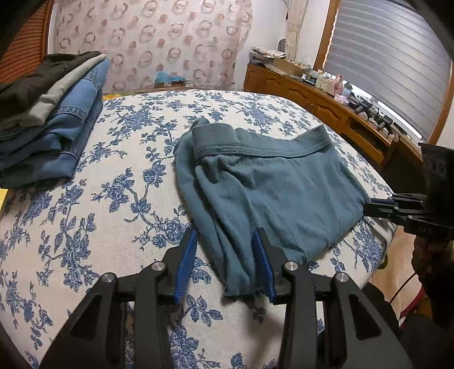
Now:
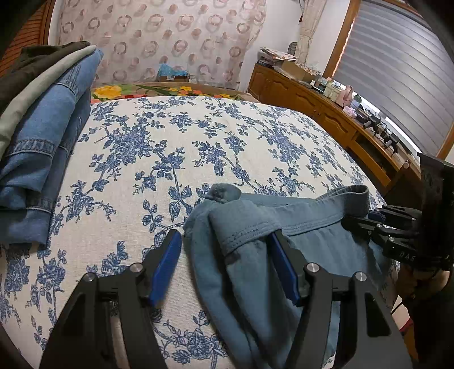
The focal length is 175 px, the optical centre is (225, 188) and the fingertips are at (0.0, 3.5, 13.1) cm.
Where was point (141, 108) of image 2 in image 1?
[143, 100]
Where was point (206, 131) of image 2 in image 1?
[194, 110]
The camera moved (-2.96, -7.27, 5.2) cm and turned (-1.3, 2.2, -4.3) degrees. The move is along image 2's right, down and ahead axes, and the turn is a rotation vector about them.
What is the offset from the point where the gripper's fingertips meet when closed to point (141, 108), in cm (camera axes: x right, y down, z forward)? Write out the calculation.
In image 1: (143, 100)
Lens distortion: too large to triangulate
Depth by eye ≈ 23.4 cm
Right of the camera ≈ -13.5 cm
Down from the camera ≈ -12.8 cm
Offset = (right, down, depth) − fingertips = (-13.5, -12.8, 23.4) − (0.0, 3.5, 13.1) = (-13.5, -16.3, 10.3) cm
If I closed now, would that point be between the fingertips? no
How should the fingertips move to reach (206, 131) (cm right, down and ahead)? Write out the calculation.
In image 1: (194, 110)
Lens distortion: too large to triangulate
Depth by eye ≈ 22.7 cm
Right of the camera ≈ -2.6 cm
Down from the camera ≈ -7.7 cm
Offset = (right, down, depth) − fingertips = (-2.6, -7.7, 22.7) − (0.0, 3.5, 13.1) = (-2.6, -11.2, 9.6) cm
If I closed now, would that point be between the fingertips? no
